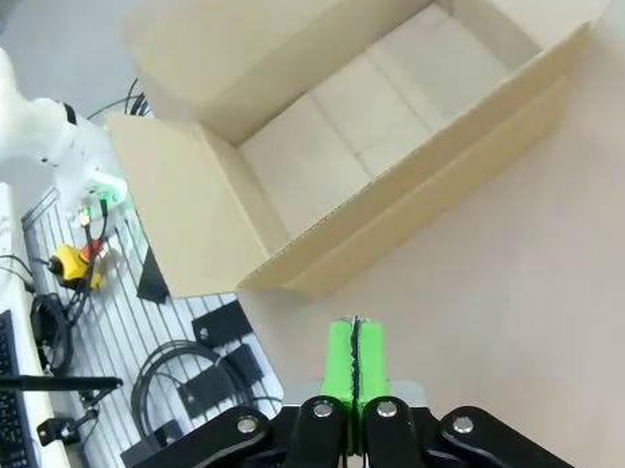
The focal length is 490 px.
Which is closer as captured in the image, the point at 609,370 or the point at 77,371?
the point at 609,370

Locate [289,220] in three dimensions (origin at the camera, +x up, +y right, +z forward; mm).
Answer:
(17, -29, 614)

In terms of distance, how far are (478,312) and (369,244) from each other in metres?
0.14

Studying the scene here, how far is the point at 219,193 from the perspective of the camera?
0.53 m

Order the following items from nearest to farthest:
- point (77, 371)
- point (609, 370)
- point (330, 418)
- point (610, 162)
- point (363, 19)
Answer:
point (330, 418), point (609, 370), point (610, 162), point (363, 19), point (77, 371)

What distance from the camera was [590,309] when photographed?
18.12 inches

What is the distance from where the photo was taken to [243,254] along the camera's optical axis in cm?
49.0

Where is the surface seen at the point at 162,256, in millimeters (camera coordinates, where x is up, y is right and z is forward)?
(-20, -126, 401)

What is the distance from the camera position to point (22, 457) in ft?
2.23

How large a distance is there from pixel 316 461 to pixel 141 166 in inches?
16.34

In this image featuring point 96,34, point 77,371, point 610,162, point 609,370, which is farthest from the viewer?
point 96,34

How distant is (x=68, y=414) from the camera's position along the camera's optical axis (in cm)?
75.6

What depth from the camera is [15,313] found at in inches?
30.99

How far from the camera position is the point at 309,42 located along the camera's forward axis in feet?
1.90

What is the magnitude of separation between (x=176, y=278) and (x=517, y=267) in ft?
1.16

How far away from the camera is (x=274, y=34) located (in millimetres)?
553

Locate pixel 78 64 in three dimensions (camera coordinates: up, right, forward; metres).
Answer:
(0.861, -1.210, 2.220)

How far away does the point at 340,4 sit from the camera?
0.56 meters

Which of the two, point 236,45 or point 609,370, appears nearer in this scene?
point 609,370

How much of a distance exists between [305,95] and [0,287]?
69.6 centimetres

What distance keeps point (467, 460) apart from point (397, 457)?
0.02m

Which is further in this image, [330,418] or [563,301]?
[563,301]

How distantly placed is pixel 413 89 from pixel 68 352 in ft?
2.29
